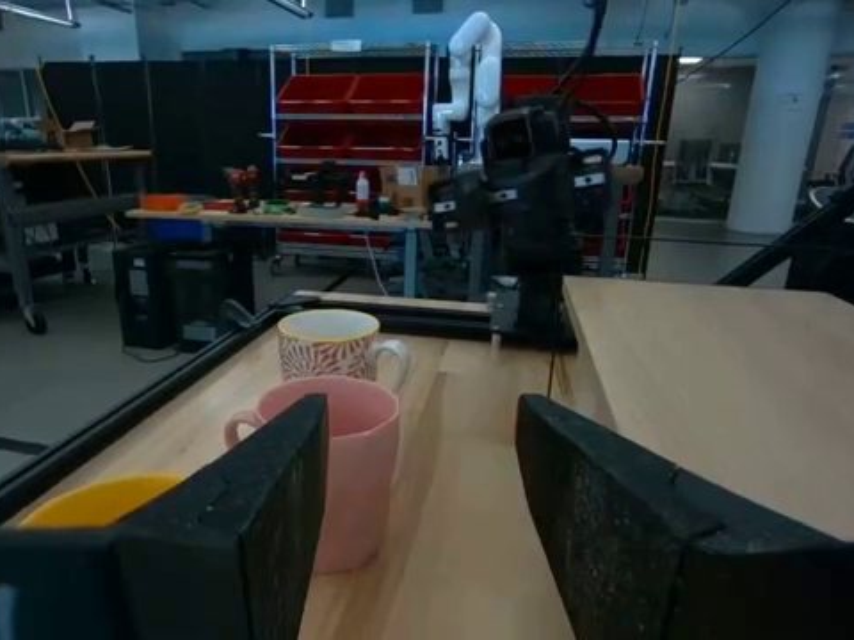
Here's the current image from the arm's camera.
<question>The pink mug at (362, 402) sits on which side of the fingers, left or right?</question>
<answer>left</answer>
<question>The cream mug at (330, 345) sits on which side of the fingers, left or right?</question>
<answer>left</answer>
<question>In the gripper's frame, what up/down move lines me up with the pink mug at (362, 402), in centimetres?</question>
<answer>down: 12.7 centimetres</answer>
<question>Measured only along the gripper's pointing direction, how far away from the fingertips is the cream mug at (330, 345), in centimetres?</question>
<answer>~31.7 centimetres</answer>
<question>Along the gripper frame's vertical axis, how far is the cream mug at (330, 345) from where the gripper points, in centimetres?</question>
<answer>down: 11.2 centimetres</answer>
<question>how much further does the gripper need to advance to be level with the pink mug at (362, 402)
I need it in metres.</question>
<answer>~0.252 metres</answer>
